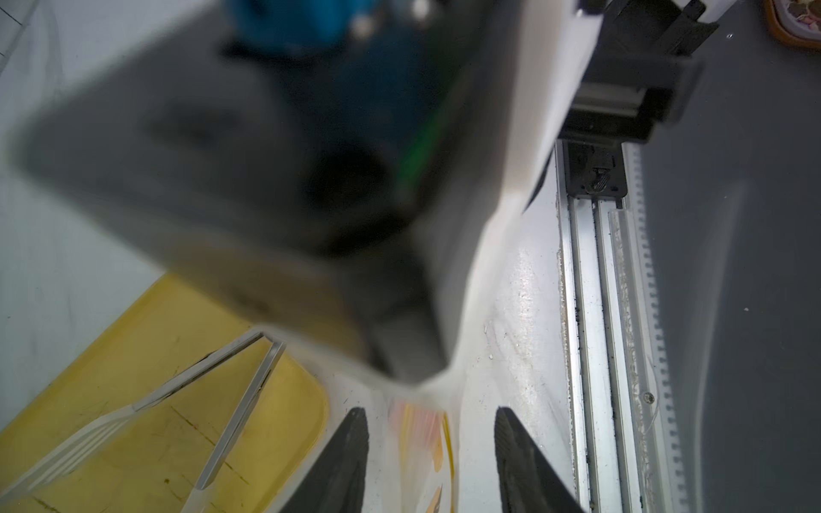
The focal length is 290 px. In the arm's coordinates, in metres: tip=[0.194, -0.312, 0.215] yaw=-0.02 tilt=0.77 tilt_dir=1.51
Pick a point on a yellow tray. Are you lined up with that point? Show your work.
Yellow tray: at (141, 474)
Going straight down, the gripper lands at: (416, 375)
Offset right in the image ≈ -0.240 m
Offset up in the image ≈ -0.073 m
Image right, in the arm's axes = (cos(yaw), sin(yaw)) = (cos(-0.02), sin(-0.02)) = (1.000, -0.020)
Image up, in the arm's axes = (-sin(yaw), cos(yaw)) = (0.020, 1.000)
Move = offset right × image right + offset up × image up = -0.240 × (1.000, -0.020) + (-0.073) × (0.020, 1.000) = (-0.241, -0.068) m
New position = tip + move = (0.194, -0.312) + (-0.241, -0.068) = (-0.047, -0.380) m
Distance to move = √((-0.241)² + (-0.068)²) = 0.250 m
Lined up (within 0.02 m)? 0.250 ≥ 0.02, so no
